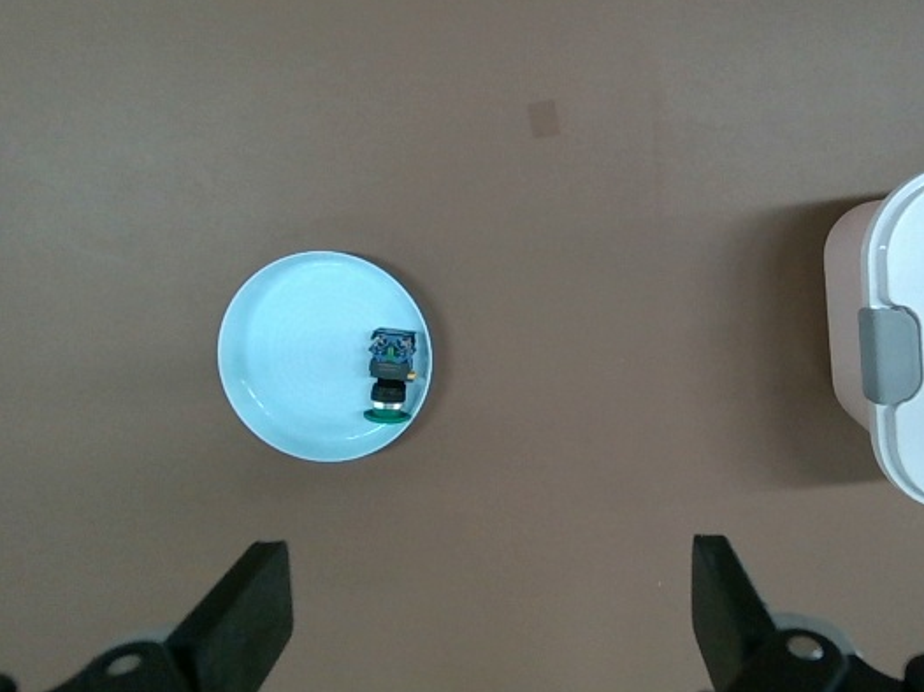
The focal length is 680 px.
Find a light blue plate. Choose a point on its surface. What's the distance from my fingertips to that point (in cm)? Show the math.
Where the fingertips would meet: pixel (495, 549), depth ≈ 16.4 cm
Light blue plate: pixel (299, 320), depth ≈ 59.7 cm
Ahead = object depth − fingertip depth = 59.7 − 16.4 = 43.3 cm
Right of the fingertips ≈ -19.9 cm
Down from the fingertips ≈ -3.7 cm
Straight-line distance = √(ahead² + right² + down²) = √(43.3² + (-19.9)² + (-3.7)²) = 47.8 cm
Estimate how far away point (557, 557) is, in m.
0.620
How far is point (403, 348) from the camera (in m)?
0.578
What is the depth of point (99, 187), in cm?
58.6
